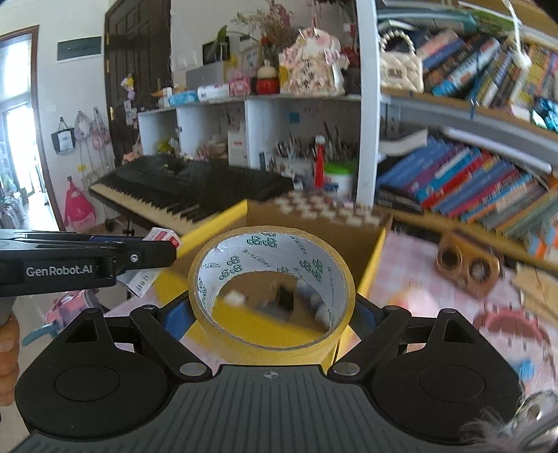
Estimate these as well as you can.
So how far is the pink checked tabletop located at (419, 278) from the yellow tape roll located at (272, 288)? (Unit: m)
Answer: 0.275
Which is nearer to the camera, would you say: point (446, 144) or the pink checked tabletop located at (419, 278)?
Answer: pink checked tabletop located at (419, 278)
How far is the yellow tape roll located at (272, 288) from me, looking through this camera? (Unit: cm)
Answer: 42.1
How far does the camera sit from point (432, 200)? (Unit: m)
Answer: 0.567
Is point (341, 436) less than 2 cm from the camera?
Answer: no
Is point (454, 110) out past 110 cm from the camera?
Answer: no
